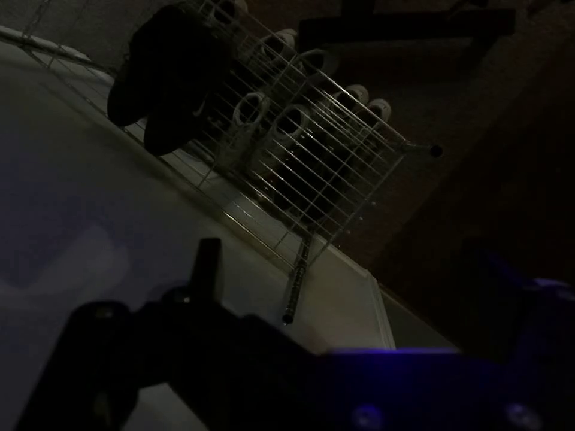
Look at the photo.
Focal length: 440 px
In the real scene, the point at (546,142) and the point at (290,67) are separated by 0.9m, point to point.
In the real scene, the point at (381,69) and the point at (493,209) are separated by 0.6m, point to point.
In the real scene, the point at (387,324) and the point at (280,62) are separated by 0.9m, point to point.
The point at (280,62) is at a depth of 1.5m.
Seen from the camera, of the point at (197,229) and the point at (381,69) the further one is the point at (381,69).
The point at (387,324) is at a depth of 1.4m.
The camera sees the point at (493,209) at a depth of 1.6m.
